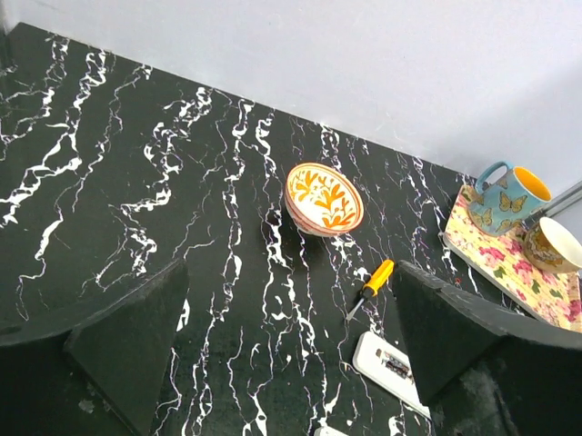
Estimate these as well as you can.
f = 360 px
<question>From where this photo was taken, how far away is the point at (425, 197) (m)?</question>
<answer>0.681m</answer>
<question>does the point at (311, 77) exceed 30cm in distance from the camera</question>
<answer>yes</answer>
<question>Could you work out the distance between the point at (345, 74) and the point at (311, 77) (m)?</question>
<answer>0.058m</answer>
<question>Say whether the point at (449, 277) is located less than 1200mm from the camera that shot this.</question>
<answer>yes</answer>
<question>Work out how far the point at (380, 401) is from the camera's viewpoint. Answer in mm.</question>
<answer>398mm</answer>
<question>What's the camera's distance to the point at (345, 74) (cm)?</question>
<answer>60.7cm</answer>
